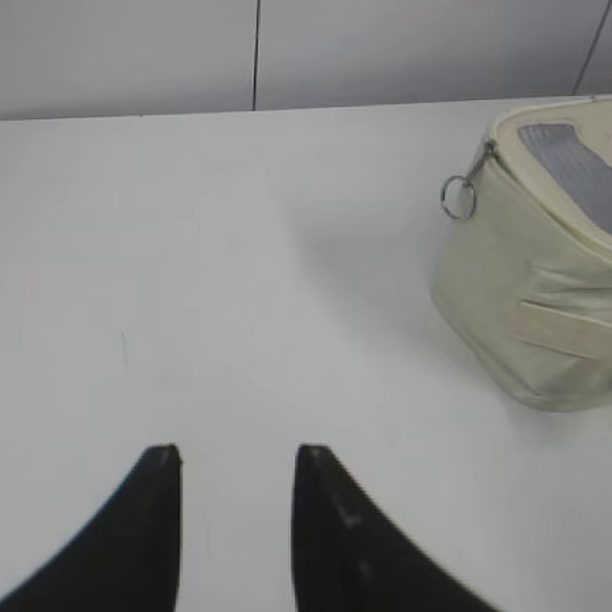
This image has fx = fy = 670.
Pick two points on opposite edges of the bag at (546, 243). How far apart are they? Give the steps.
Actual size ≈ 19.0 cm
Opposite edges: (546, 106), (546, 409)
Size in the image = 409 - 106 = 303 px
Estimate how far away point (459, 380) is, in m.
0.447
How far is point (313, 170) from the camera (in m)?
0.618
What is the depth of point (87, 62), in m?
0.658
